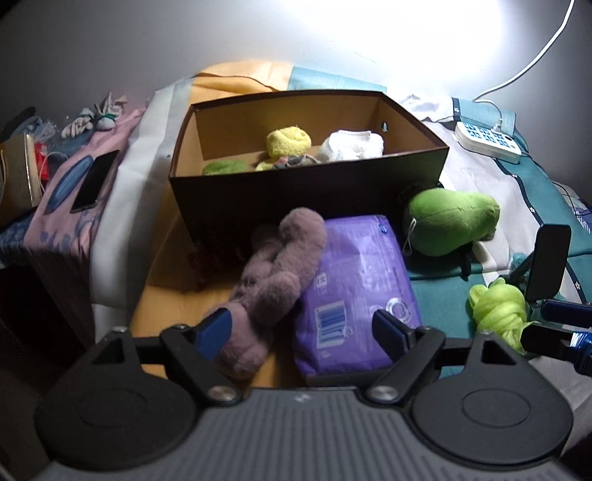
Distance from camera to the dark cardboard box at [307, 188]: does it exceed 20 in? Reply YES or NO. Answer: NO
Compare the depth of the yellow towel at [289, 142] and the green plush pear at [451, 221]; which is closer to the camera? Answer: The green plush pear is nearer the lens.
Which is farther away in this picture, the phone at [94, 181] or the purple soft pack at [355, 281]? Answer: I'd go with the phone.
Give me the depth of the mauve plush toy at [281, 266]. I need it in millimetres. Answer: It's roughly 222 mm from the lens.
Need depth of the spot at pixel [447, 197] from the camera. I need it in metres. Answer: I'd say 0.287 m.
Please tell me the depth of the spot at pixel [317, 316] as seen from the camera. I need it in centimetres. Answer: 21.5 cm or so.
